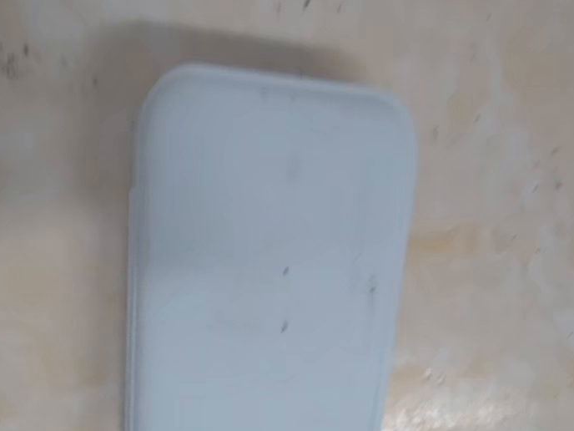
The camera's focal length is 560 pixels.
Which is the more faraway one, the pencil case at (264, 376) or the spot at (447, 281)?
spot at (447, 281)
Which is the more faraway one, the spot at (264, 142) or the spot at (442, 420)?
spot at (442, 420)
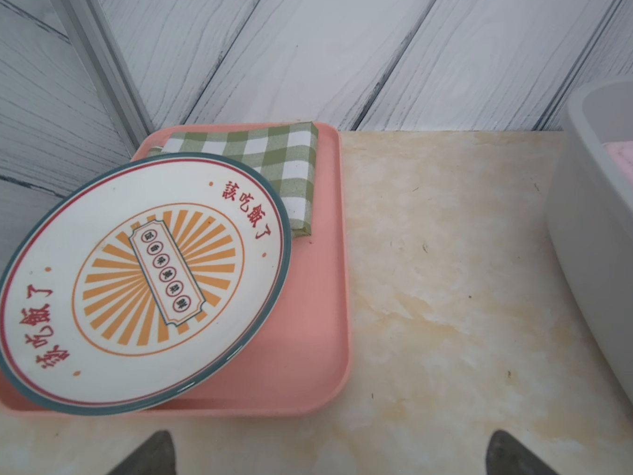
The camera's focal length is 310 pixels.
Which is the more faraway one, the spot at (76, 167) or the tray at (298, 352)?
spot at (76, 167)
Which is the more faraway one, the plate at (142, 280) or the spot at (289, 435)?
plate at (142, 280)
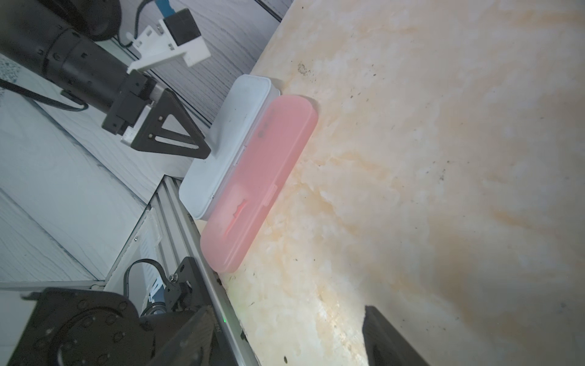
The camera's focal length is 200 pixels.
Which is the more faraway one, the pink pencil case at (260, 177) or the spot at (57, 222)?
spot at (57, 222)
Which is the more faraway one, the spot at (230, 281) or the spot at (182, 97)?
spot at (182, 97)
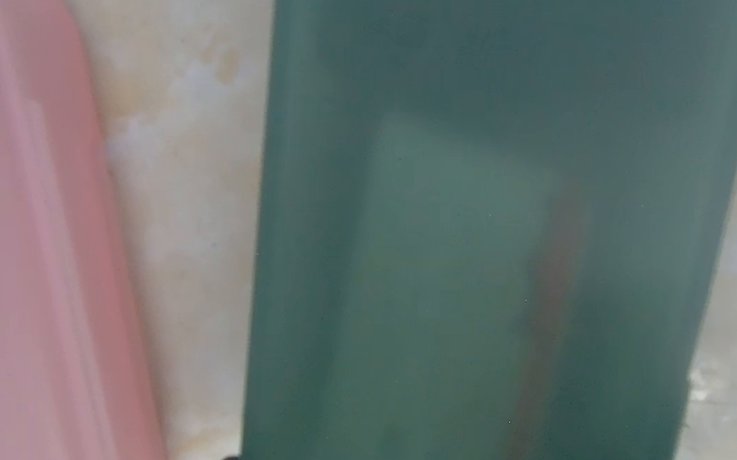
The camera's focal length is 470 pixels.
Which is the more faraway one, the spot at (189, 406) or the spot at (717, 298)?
spot at (189, 406)
